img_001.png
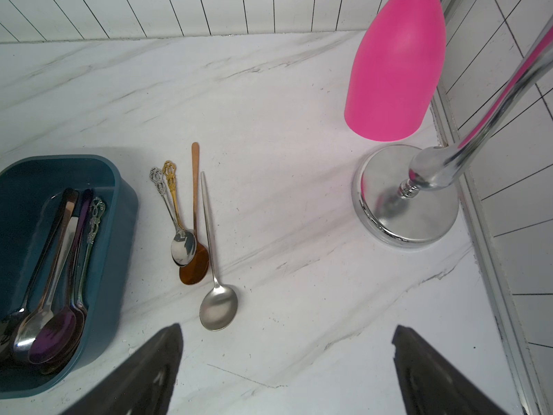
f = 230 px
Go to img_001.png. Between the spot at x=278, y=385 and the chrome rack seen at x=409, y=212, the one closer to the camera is the spot at x=278, y=385.
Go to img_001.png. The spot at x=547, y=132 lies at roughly 28.1 cm from the camera.
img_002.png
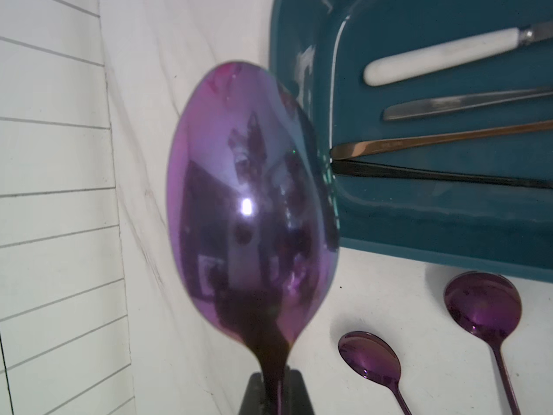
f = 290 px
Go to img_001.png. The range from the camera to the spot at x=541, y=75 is 15.6 cm.
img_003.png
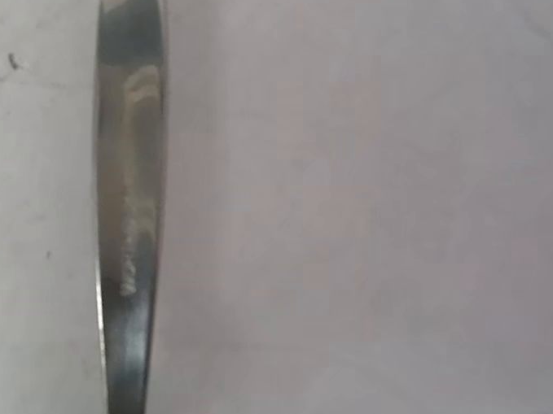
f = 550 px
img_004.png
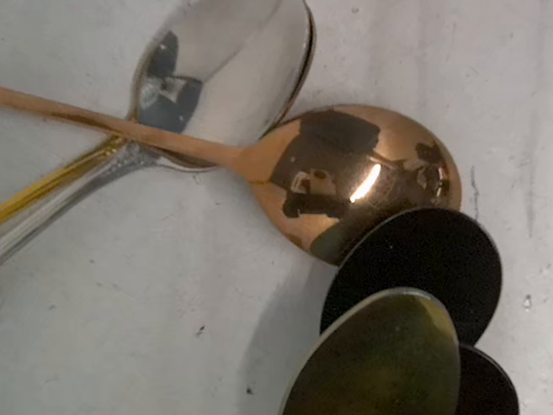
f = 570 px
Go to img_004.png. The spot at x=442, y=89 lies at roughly 14.5 cm from the camera.
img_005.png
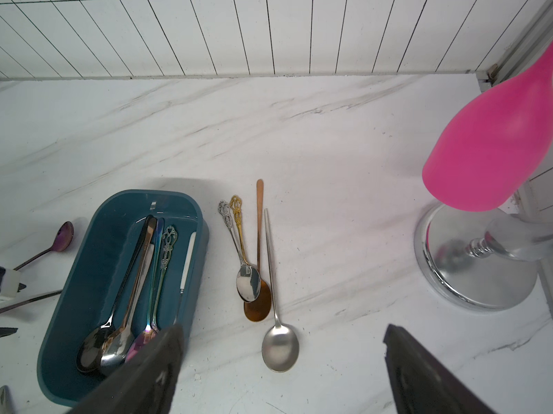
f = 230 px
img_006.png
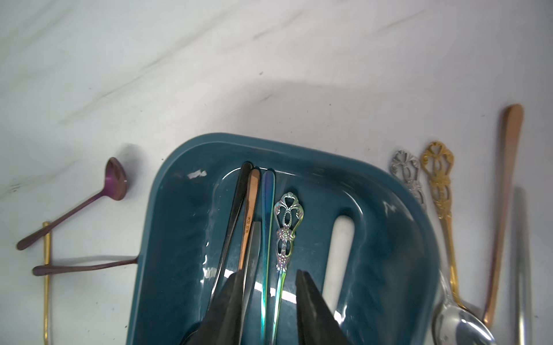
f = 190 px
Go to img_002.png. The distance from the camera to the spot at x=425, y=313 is 20.8 cm.
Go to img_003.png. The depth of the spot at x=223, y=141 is 9.4 cm.
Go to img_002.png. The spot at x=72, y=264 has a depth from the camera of 37.7 cm.
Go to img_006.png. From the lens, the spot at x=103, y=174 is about 21.5 cm away.
